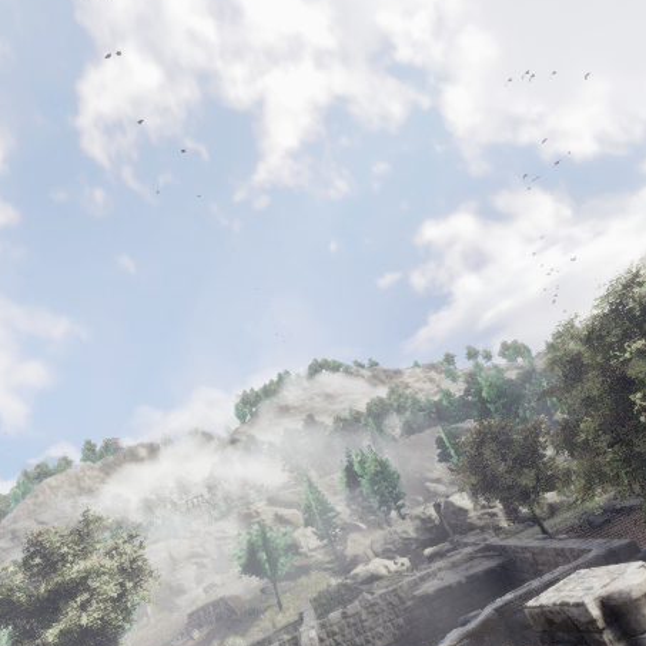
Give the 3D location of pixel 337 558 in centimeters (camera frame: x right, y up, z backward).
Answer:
(162, -3036, -5505)

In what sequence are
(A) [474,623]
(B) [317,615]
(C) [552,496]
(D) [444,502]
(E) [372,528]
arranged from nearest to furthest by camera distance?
(A) [474,623] → (B) [317,615] → (C) [552,496] → (D) [444,502] → (E) [372,528]

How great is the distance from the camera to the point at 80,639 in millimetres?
19831

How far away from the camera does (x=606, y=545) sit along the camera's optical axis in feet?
43.4

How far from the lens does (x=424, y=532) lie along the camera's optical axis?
1833 inches

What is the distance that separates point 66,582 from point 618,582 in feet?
81.6

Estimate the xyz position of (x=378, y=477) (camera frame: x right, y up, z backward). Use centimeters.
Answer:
(678, -2017, -5662)

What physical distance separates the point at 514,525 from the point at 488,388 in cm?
2021

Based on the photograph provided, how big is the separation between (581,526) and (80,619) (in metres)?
27.6

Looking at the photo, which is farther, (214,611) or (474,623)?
(214,611)

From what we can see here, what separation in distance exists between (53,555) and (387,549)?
34.7 metres

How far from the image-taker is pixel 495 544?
20.6 metres

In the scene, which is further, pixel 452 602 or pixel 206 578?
pixel 206 578

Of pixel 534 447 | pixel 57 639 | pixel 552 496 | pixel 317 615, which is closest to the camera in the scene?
pixel 57 639

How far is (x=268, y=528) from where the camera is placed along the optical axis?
48.5 metres

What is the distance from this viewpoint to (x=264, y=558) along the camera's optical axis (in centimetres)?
4645

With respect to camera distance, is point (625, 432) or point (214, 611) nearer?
point (625, 432)

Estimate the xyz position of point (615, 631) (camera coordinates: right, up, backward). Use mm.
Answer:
(3704, -4006, -5771)

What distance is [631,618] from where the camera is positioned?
227 inches

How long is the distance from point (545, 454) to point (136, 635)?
63.6m

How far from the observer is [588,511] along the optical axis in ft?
96.3

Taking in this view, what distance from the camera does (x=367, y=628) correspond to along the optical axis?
19366 millimetres

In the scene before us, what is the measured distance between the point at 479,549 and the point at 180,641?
44604mm
